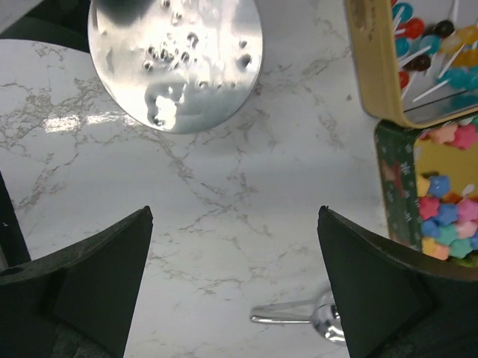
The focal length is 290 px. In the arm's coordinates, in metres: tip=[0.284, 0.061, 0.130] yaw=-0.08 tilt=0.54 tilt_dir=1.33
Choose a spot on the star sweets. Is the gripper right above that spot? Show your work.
Star sweets: pixel (447, 212)
Going straight down, the gripper lands at: (221, 158)
Gap right in the image ≈ 0.216 m
Gap up in the image ≈ -0.054 m
Image right, in the arm's axes = (cos(yaw), sin(yaw)) = (cos(-0.08), sin(-0.08)) = (0.997, -0.080)
Image up, in the arm's axes = (-sin(yaw), cos(yaw)) = (0.080, 0.997)
Move = gap right × image right + gap up × image up = 0.216 × (0.997, -0.080) + (-0.054) × (0.080, 0.997) = (0.211, -0.071) m
New position = tip + move = (0.284, 0.061) + (0.211, -0.071) = (0.495, -0.010) m
Length of the move = √(0.211² + (-0.071)²) = 0.223 m
Lined up (within 0.02 m)? 0.223 ≥ 0.02, so no
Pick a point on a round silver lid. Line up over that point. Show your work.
Round silver lid: pixel (175, 63)
Going straight down, the gripper lands at: (221, 158)
Gap right in the image ≈ -0.026 m
Gap up in the image ≈ 0.075 m
Image right, in the arm's axes = (cos(yaw), sin(yaw)) = (cos(-0.08), sin(-0.08)) = (0.997, -0.080)
Image up, in the arm's axes = (-sin(yaw), cos(yaw)) = (0.080, 0.997)
Move = gap right × image right + gap up × image up = -0.026 × (0.997, -0.080) + 0.075 × (0.080, 0.997) = (-0.020, 0.077) m
New position = tip + move = (0.284, 0.061) + (-0.020, 0.077) = (0.264, 0.138) m
Length of the move = √((-0.020)² + 0.077²) = 0.080 m
Already lined up (within 0.02 m)? 0.080 ≥ 0.02, so no
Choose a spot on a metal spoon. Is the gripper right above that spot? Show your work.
Metal spoon: pixel (299, 320)
Going straight down, the gripper lands at: (221, 158)
Gap right in the image ≈ 0.086 m
Gap up in the image ≈ -0.198 m
Image right, in the arm's axes = (cos(yaw), sin(yaw)) = (cos(-0.08), sin(-0.08)) = (0.997, -0.080)
Image up, in the arm's axes = (-sin(yaw), cos(yaw)) = (0.080, 0.997)
Move = gap right × image right + gap up × image up = 0.086 × (0.997, -0.080) + (-0.198) × (0.080, 0.997) = (0.070, -0.204) m
New position = tip + move = (0.284, 0.061) + (0.070, -0.204) = (0.354, -0.143) m
Length of the move = √(0.070² + (-0.204)²) = 0.216 m
Lined up (within 0.02 m)? 0.216 ≥ 0.02, so no
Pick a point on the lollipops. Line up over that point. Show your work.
Lollipops: pixel (429, 38)
Going straight down, the gripper lands at: (221, 158)
Gap right in the image ≈ 0.166 m
Gap up in the image ≈ 0.099 m
Image right, in the arm's axes = (cos(yaw), sin(yaw)) = (cos(-0.08), sin(-0.08)) = (0.997, -0.080)
Image up, in the arm's axes = (-sin(yaw), cos(yaw)) = (0.080, 0.997)
Move = gap right × image right + gap up × image up = 0.166 × (0.997, -0.080) + 0.099 × (0.080, 0.997) = (0.173, 0.085) m
New position = tip + move = (0.284, 0.061) + (0.173, 0.085) = (0.457, 0.146) m
Length of the move = √(0.173² + 0.085²) = 0.193 m
Already lined up (within 0.02 m)? 0.193 ≥ 0.02, so no
